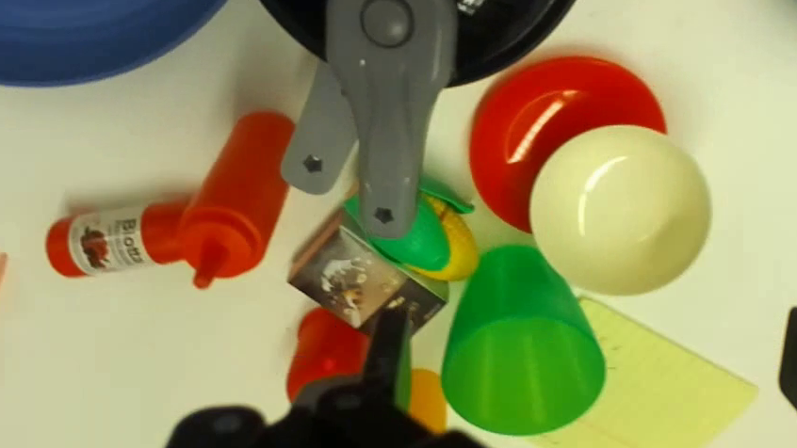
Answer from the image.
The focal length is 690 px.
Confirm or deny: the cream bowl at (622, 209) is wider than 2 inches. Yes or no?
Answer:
yes
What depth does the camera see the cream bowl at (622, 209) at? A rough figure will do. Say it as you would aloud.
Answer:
thirteen inches
